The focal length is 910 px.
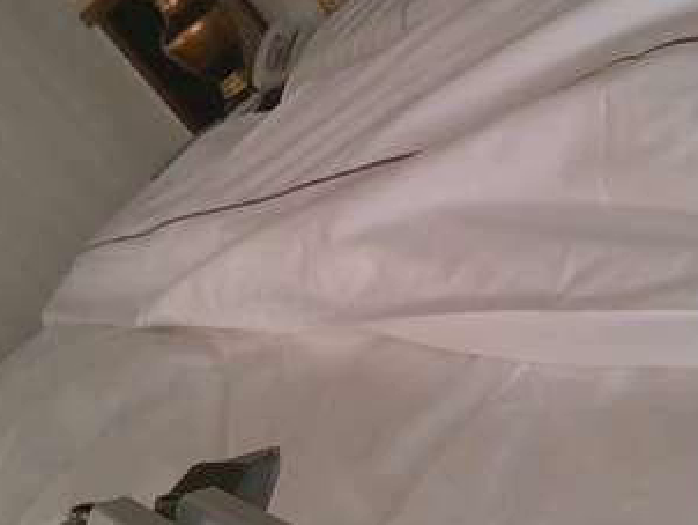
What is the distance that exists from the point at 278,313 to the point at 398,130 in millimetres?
192

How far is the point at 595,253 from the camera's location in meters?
0.449

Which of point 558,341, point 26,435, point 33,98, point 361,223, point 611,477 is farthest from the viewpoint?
point 33,98

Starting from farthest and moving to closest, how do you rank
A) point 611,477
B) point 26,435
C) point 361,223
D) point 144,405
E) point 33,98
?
point 33,98 → point 26,435 → point 144,405 → point 361,223 → point 611,477

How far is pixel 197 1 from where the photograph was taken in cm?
252.3

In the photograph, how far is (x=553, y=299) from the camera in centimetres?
45.7

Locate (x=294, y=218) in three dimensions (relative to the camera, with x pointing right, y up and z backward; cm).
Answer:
(-4.2, 3.5, -73.4)

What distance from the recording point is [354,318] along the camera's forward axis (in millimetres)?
664

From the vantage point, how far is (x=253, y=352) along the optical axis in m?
0.861

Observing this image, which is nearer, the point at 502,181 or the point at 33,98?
the point at 502,181

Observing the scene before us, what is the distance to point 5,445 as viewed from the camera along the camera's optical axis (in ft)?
3.451

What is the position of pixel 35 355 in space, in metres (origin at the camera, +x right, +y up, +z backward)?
(-0.463, -0.138, -1.412)

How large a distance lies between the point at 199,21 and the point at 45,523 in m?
1.938

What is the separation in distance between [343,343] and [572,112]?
11.61 inches

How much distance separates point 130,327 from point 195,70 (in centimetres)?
153.7

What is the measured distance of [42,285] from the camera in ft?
11.855

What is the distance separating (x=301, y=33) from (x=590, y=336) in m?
1.956

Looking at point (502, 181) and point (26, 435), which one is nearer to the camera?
point (502, 181)

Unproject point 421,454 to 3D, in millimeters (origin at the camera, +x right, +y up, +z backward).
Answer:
(41, -106, -497)

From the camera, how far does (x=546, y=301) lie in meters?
0.459

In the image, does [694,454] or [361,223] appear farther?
[361,223]

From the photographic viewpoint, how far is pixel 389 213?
0.625 metres

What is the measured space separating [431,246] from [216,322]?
408 mm
